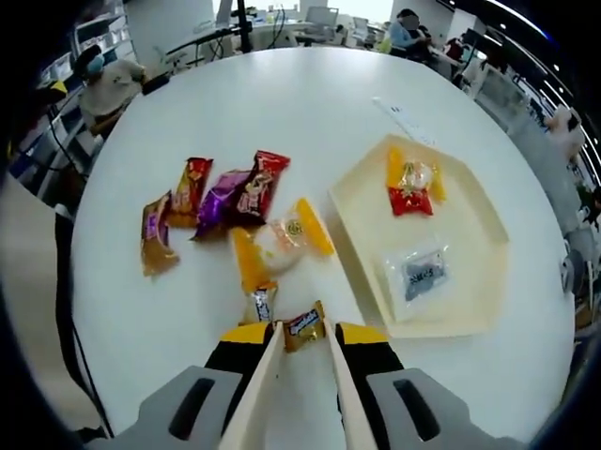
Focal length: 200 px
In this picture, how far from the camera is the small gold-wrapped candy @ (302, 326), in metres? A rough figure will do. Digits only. 0.13
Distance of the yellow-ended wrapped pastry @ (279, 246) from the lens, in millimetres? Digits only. 145
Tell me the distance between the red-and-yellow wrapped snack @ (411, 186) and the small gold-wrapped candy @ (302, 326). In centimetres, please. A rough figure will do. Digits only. 17
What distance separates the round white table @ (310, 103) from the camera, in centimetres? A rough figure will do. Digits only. 26
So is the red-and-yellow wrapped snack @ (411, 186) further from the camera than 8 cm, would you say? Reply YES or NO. YES
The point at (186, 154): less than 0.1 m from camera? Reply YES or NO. NO
